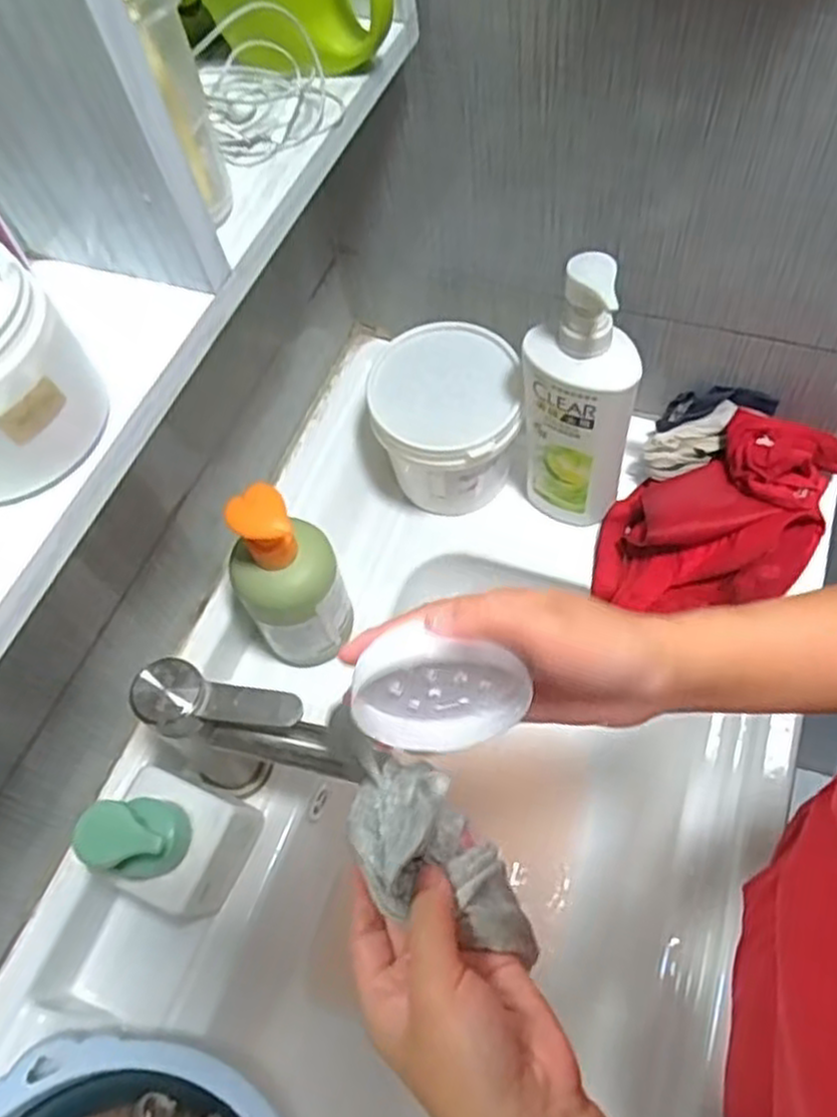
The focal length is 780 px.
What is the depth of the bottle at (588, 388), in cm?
59.5
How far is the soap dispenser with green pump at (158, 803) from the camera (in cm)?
49.6
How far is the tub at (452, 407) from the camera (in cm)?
67.0
